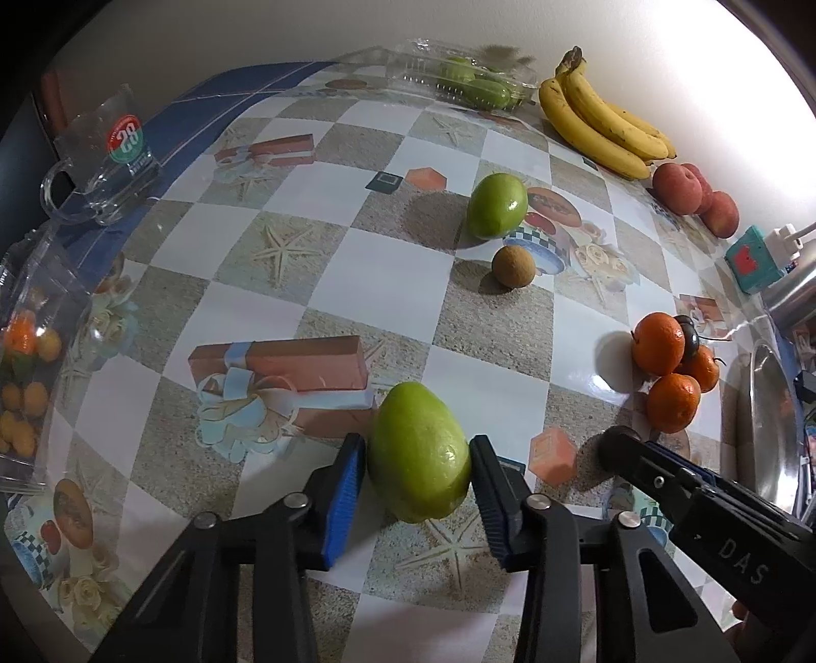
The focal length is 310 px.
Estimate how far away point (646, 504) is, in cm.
13.3
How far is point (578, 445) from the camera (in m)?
0.145
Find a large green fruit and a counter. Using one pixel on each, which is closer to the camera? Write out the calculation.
Large green fruit: at (418, 451), depth ≈ 10.1 cm
Counter: at (326, 265), depth ≈ 16.3 cm
Comparison: 10.1 < 16.3
Closer to the camera: large green fruit
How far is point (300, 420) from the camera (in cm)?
13.2
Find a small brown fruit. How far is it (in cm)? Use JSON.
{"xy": [514, 265], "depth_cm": 15.6}
